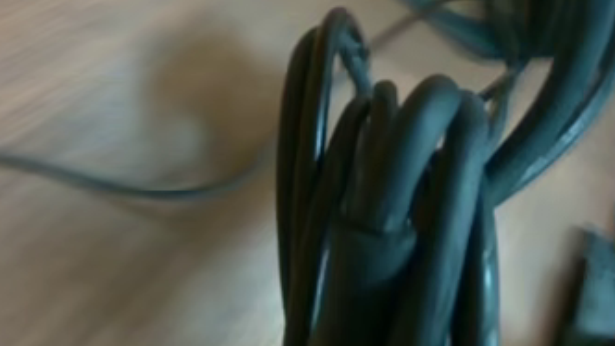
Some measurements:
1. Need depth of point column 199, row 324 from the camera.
27.0 centimeters
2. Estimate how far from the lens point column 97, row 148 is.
26.3 centimeters
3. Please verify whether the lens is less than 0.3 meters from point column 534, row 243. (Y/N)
N
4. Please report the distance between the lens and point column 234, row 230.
29.6 centimeters
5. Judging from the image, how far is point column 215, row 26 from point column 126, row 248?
13.0 centimeters
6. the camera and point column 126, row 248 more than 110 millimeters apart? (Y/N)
Y
